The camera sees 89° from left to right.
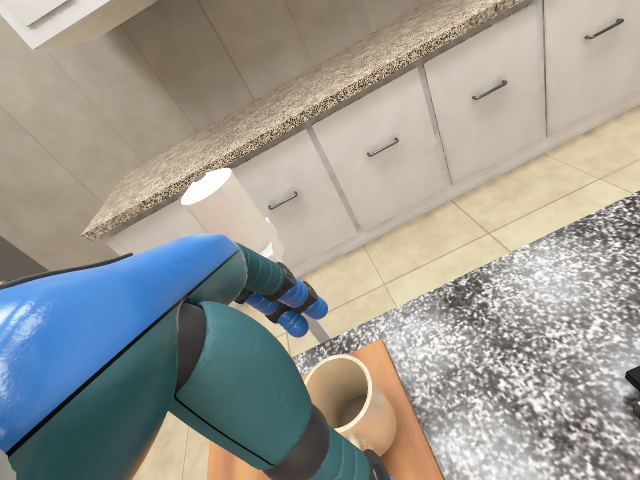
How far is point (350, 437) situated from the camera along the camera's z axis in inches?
11.53

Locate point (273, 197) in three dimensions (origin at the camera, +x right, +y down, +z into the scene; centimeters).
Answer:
(-24.9, -22.7, 175.6)

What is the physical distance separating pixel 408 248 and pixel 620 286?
4.950 feet

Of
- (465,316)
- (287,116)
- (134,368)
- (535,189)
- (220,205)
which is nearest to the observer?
(134,368)

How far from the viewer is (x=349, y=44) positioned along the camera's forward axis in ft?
7.05

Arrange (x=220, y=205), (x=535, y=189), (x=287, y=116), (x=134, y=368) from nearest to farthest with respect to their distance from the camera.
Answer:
1. (x=134, y=368)
2. (x=220, y=205)
3. (x=287, y=116)
4. (x=535, y=189)

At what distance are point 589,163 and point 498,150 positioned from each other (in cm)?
44.8

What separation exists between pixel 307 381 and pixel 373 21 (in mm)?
2373

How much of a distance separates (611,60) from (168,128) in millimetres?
2592

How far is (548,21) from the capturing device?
1.54 metres

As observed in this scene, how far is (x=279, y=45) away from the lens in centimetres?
207.5

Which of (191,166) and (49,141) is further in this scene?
(49,141)

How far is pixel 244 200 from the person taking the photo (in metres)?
0.68

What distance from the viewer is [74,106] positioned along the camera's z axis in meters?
2.04

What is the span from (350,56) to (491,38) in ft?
2.36

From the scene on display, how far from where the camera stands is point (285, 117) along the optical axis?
1549 mm

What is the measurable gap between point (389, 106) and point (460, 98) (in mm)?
377

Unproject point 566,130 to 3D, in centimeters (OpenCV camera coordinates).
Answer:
(142.7, -63.4, 190.2)

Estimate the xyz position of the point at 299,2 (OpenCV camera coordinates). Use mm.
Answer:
(-123, -1427, 1973)

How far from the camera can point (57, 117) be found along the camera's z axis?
2.05 meters

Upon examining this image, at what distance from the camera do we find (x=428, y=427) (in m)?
0.36

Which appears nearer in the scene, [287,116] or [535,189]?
[287,116]

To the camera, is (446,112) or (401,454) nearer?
(401,454)
